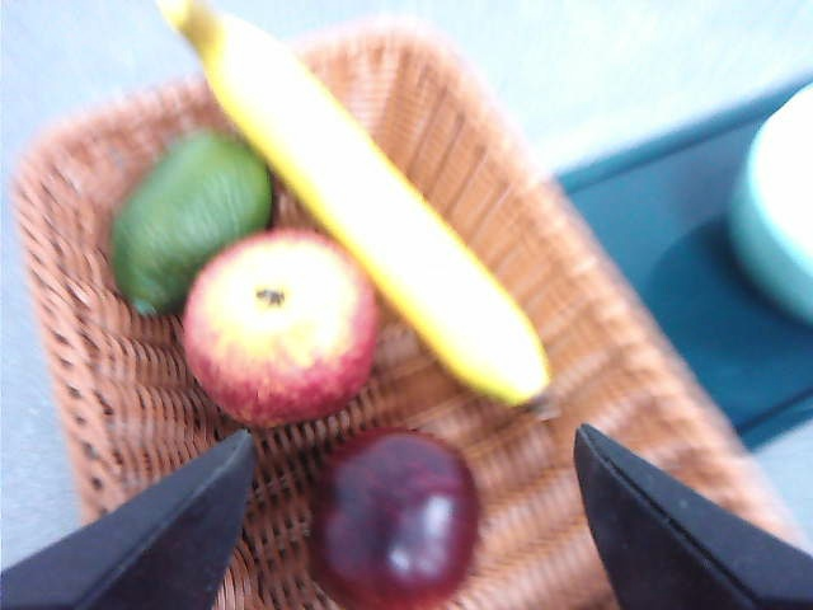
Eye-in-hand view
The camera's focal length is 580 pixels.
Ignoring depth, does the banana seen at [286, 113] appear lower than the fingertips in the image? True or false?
false

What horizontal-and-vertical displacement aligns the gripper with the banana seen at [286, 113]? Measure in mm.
left: 52 mm, up: 62 mm

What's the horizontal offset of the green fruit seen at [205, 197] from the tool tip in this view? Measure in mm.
left: 85 mm

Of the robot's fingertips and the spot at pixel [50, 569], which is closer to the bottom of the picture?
the spot at pixel [50, 569]

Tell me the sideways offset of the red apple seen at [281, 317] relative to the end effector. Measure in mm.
left: 46 mm

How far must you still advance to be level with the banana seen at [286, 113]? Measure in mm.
134 mm

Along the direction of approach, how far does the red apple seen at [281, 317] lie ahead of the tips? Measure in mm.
75 mm

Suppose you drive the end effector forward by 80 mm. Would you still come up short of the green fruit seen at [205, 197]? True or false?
true

